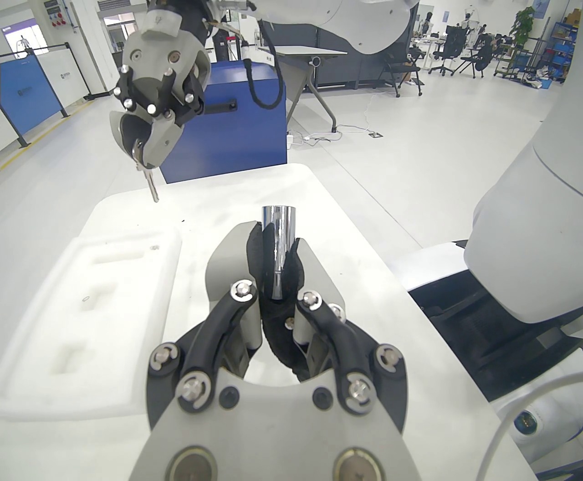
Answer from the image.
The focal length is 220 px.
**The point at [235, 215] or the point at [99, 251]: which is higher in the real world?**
point at [99, 251]

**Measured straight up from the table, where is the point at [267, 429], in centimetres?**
23.3

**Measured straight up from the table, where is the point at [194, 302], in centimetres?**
0.0

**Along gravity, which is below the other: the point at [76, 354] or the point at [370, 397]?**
point at [76, 354]

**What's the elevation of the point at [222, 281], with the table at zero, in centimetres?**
22.8

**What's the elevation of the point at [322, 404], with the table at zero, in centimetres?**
23.0

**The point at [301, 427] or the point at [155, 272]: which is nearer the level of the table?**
point at [155, 272]

